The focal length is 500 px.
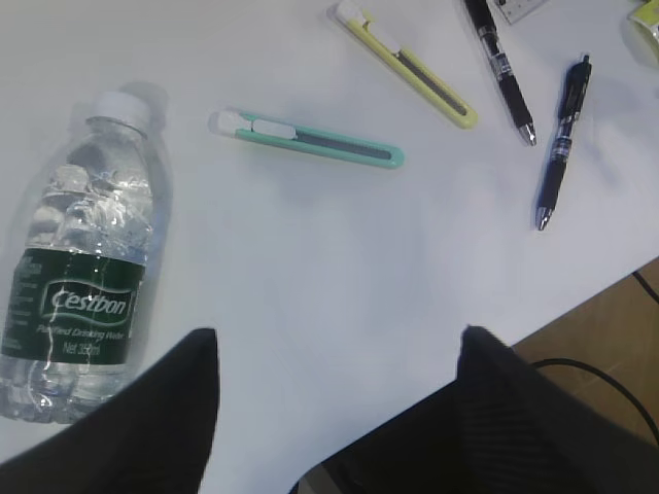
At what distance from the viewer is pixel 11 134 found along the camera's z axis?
0.313m

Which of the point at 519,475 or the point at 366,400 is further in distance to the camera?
the point at 366,400

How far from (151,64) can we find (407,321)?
0.241m

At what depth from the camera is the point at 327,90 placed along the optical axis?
1.172ft

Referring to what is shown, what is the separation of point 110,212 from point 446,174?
0.732 feet

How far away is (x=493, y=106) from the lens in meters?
0.381

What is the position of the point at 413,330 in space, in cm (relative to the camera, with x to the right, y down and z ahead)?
(5.6, 6.8, 34.2)

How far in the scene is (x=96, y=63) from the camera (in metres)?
0.329

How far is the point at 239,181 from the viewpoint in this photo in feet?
1.099

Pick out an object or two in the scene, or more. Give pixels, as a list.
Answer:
- black cable (555, 362)

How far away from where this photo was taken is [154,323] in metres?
0.311

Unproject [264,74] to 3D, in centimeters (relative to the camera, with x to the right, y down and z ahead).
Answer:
(-4.6, -10.7, 35.0)

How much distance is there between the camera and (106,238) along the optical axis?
0.872 ft

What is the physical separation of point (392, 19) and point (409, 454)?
0.305 metres

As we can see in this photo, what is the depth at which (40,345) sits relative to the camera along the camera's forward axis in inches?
9.64

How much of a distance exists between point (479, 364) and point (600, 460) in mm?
36

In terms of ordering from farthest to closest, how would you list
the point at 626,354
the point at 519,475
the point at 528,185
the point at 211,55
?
1. the point at 626,354
2. the point at 528,185
3. the point at 211,55
4. the point at 519,475

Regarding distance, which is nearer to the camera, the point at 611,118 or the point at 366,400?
the point at 366,400
